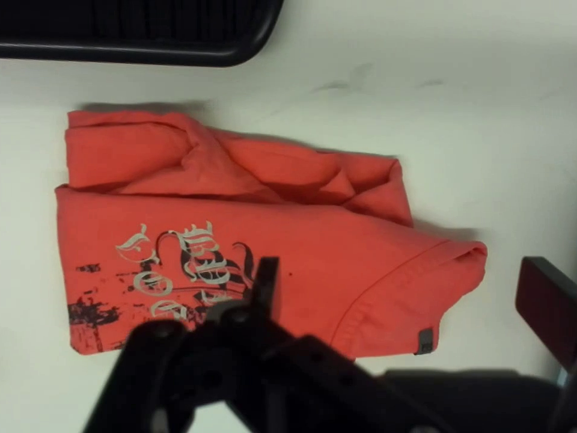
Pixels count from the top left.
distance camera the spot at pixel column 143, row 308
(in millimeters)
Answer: The spot at pixel column 143, row 308 appears at a camera distance of 332 mm.
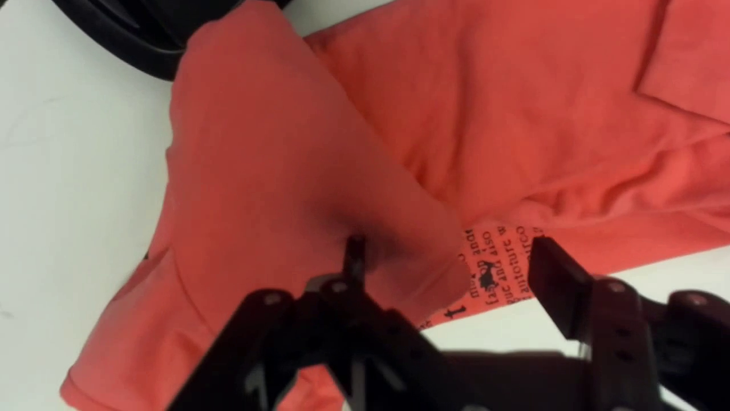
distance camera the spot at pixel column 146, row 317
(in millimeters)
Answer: The spot at pixel column 146, row 317 appears at a camera distance of 220 mm.
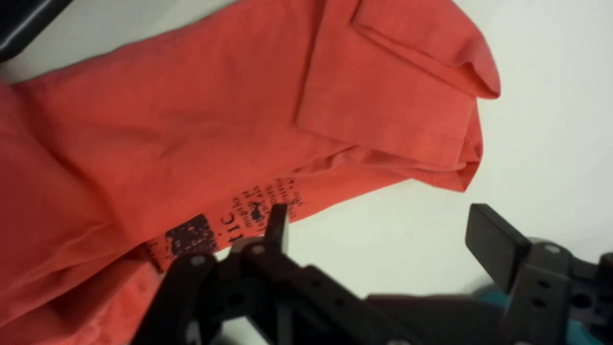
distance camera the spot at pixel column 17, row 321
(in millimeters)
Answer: The spot at pixel column 17, row 321 appears at a camera distance of 183 mm.
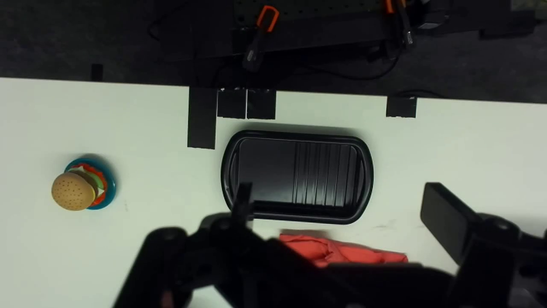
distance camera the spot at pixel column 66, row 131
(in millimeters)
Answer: The spot at pixel column 66, row 131 appears at a camera distance of 567 mm.
